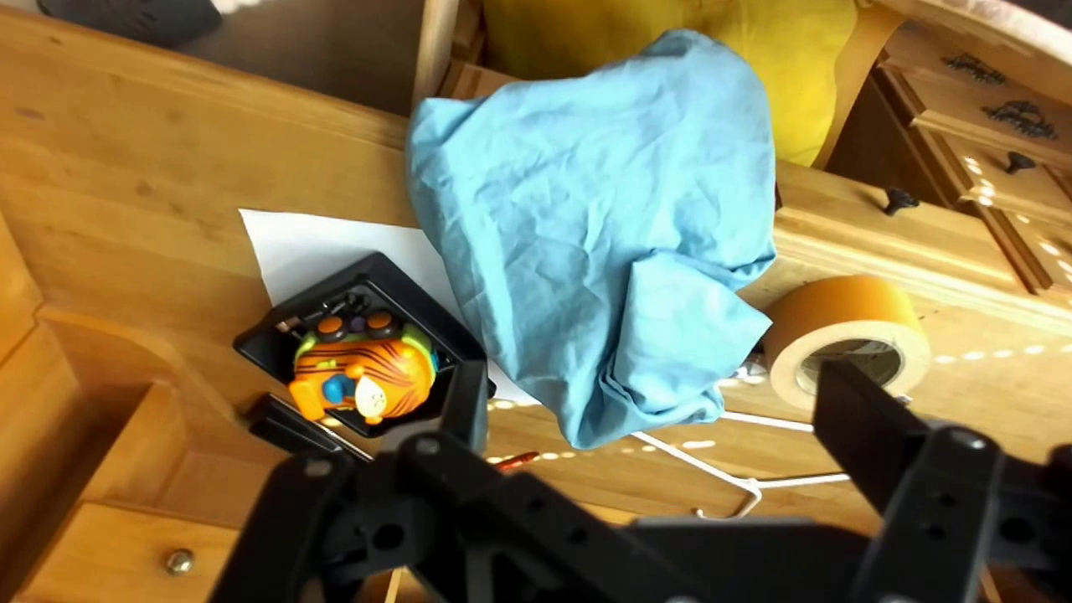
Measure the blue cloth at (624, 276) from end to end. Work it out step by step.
Real size ≈ 26.8 cm
Endpoints: (569, 79), (666, 426)
Apparent size = √((666 - 569)² + (426 - 79)²) = 360 px
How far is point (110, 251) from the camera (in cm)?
51.6
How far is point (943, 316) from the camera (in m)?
0.494
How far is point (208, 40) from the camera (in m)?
0.596
